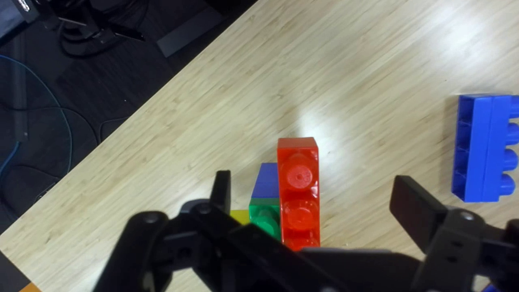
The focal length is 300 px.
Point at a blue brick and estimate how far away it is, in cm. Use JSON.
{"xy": [485, 133], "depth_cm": 33.4}
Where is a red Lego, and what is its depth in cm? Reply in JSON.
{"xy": [298, 151], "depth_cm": 22.1}
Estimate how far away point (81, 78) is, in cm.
128.5
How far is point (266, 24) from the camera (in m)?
0.35
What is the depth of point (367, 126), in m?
0.38
